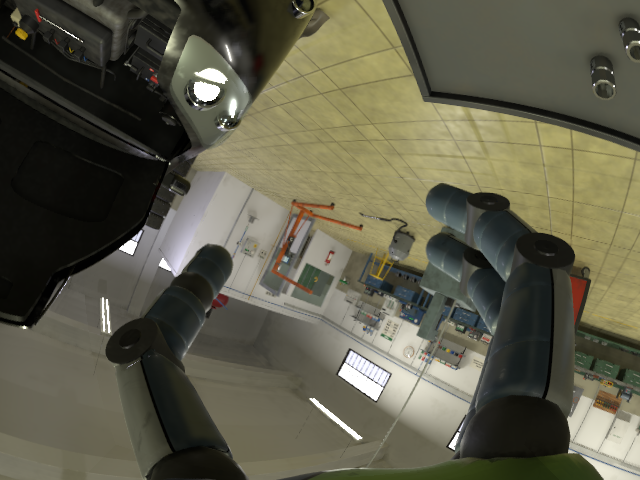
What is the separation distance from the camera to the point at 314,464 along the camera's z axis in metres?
4.37

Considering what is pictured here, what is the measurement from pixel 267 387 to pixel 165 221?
564.6cm

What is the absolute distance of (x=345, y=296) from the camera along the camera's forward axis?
8.98 m

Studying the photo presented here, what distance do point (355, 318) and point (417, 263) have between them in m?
2.59

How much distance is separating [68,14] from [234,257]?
674.3cm

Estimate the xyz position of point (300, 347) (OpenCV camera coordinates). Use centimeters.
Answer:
(-63.9, 352.1, 948.0)

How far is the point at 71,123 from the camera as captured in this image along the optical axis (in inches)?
38.88

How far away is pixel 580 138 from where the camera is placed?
111.2cm

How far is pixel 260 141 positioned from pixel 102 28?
2.98 metres

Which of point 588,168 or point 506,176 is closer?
point 588,168

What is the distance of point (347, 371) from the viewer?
808.8cm

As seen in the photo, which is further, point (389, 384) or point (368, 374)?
point (368, 374)

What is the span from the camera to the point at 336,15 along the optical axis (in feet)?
4.04

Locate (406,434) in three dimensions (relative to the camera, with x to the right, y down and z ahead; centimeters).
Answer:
(208.5, 468.8, 605.1)

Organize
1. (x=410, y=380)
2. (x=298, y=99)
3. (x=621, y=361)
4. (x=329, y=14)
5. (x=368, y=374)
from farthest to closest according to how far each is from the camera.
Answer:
(x=368, y=374) > (x=410, y=380) > (x=621, y=361) > (x=298, y=99) > (x=329, y=14)

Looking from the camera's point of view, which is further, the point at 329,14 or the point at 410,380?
the point at 410,380

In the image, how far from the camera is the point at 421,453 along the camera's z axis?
5578mm

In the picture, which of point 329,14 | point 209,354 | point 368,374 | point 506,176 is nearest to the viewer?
point 329,14

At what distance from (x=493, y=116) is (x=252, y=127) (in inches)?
103.06

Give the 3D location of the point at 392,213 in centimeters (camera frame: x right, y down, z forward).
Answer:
(99.0, -36.2, 404.4)

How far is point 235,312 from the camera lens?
407.59 inches

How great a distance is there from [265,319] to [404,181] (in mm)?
9560

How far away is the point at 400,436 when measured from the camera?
611.9 centimetres
